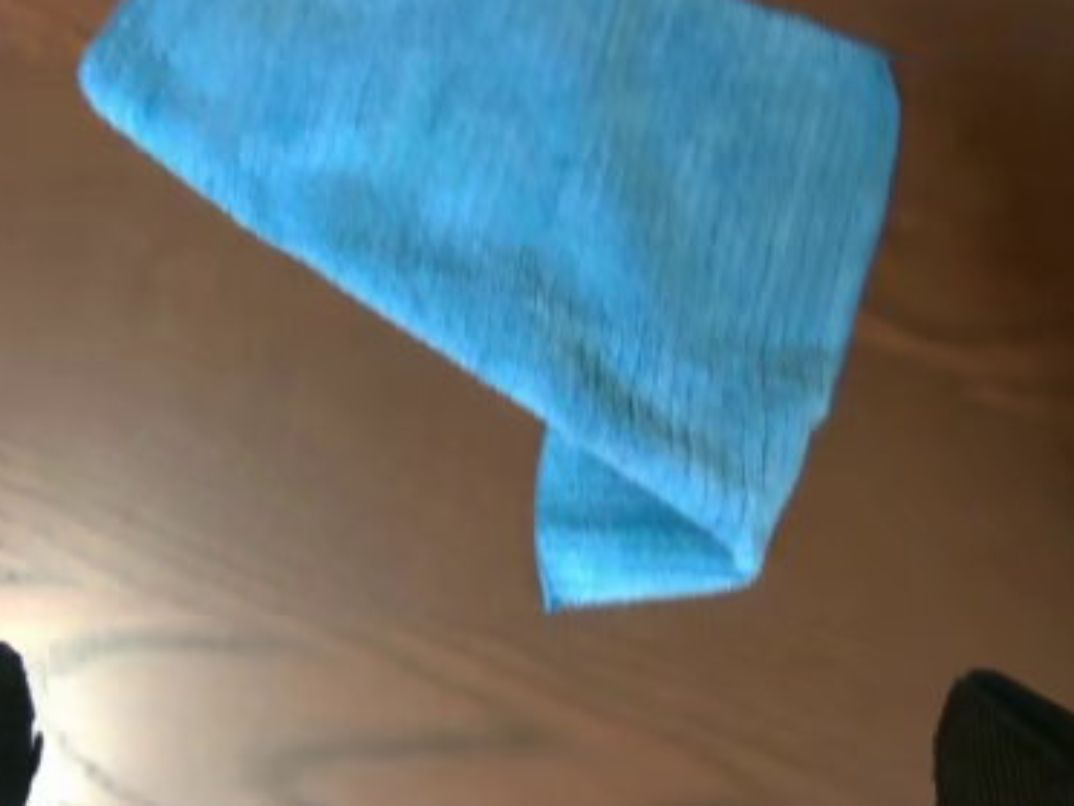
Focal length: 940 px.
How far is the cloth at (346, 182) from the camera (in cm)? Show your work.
Actual size ≈ 29.8 cm
Edge pixels: (83, 79), (835, 375)
Apparent size = √((835 − 83)² + (375 − 79)²) = 808 px
Depth = focal length × actual size ÷ apparent size = 940 × 29.8 ÷ 808 = 34.7 cm
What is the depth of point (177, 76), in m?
0.341
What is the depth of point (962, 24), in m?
0.378
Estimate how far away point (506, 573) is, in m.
0.357
